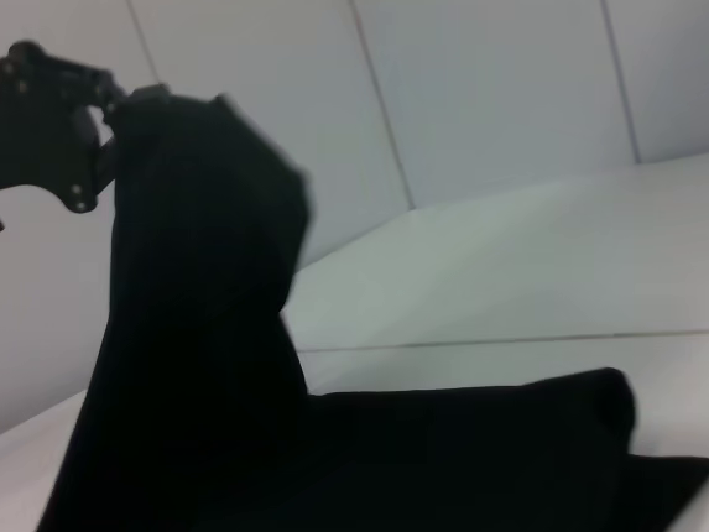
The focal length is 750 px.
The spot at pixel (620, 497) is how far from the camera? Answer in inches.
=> 13
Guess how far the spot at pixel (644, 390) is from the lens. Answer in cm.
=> 42
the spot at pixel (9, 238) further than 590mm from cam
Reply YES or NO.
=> YES
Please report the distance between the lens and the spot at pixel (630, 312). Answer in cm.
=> 54
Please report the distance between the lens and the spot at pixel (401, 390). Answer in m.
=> 0.54
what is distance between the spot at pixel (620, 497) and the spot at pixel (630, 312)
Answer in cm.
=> 24
